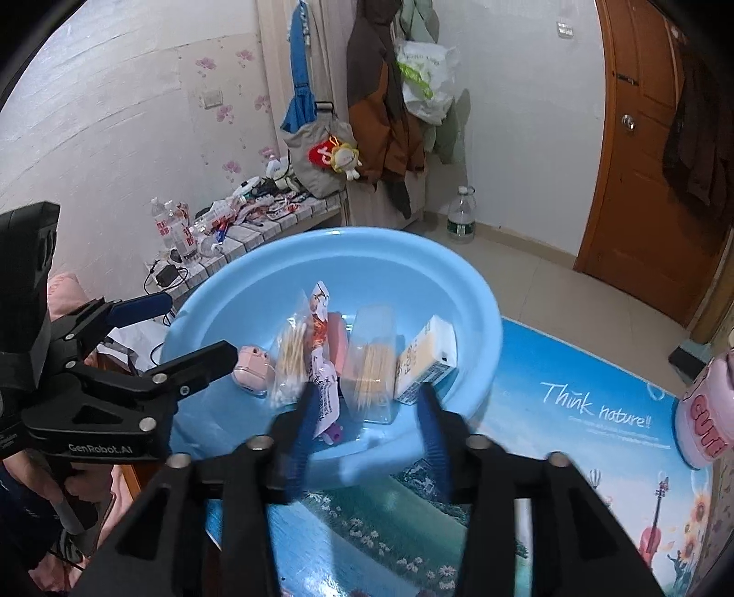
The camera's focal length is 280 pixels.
What is the distance between the counter @ <574, 368> and pixel <397, 194>, measured point to point?

1197 mm

how far away is the counter @ <574, 368> from the camera in this shot

232 mm

Let me know the depth of pixel <361, 267>.

283 mm

